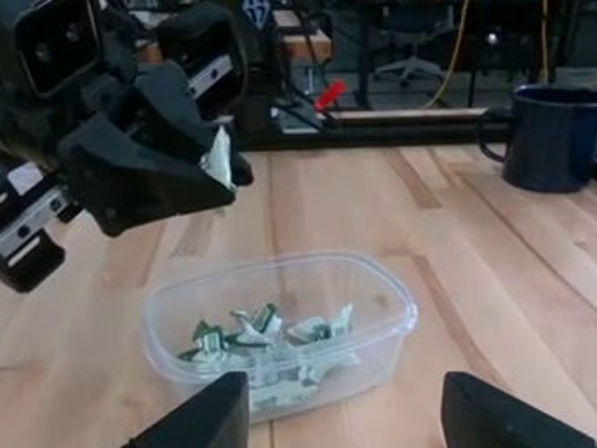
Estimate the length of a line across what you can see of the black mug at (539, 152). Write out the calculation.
Actual span ≈ 11.2 cm
Edge pixels: (534, 191), (549, 85)
Apparent span = √((549 - 534)² + (191 - 85)²) = 107 px
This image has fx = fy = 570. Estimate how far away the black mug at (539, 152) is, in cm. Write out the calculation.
Distance = focal length × actual span / apparent span = 570 × 11.2 / 107 = 59.7 cm
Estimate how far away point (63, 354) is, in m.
0.352
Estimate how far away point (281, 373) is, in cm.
29.1
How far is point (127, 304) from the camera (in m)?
0.403
